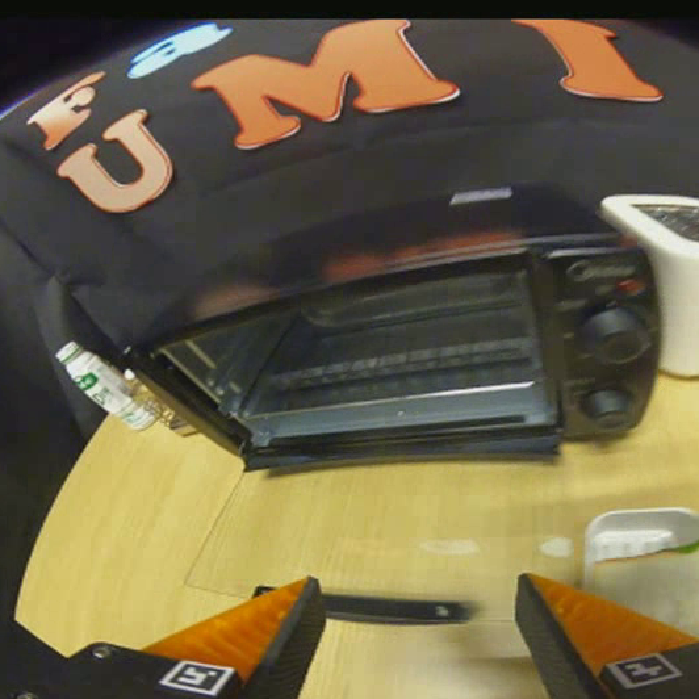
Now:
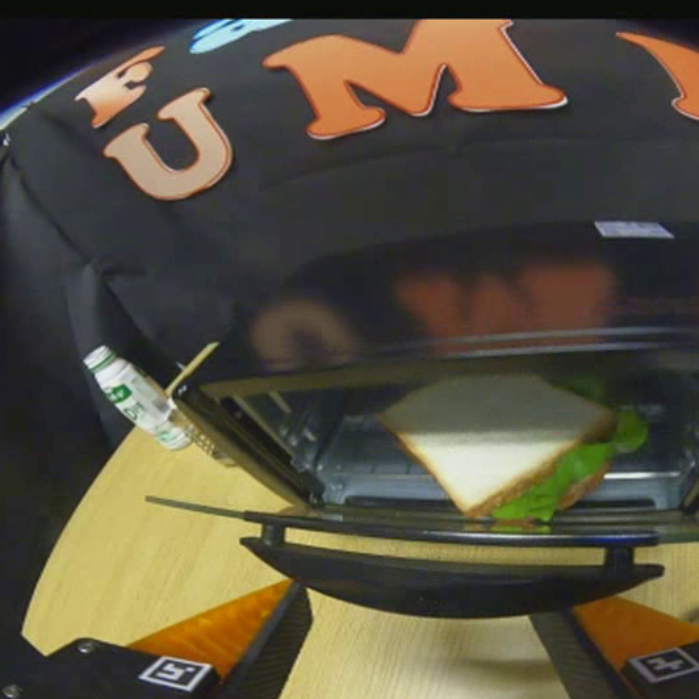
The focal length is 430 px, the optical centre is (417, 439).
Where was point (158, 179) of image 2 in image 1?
[109, 194]
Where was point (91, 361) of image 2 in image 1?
[62, 356]
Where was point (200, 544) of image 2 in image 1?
[160, 506]
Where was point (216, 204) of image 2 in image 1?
[162, 213]
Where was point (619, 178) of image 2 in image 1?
[509, 155]
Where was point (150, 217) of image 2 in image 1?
[105, 229]
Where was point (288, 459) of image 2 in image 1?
[216, 406]
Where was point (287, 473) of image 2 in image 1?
[218, 420]
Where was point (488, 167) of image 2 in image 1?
[391, 159]
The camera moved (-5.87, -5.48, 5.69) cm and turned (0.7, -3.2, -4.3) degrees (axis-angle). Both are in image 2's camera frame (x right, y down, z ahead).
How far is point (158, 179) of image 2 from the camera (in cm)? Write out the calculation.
Match in image 1: (109, 194)
Lens distortion: too large to triangulate
Depth ≈ 46.8 cm
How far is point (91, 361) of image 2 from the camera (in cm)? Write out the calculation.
Match in image 1: (62, 356)
Lens distortion: too large to triangulate
Depth ≈ 43.2 cm
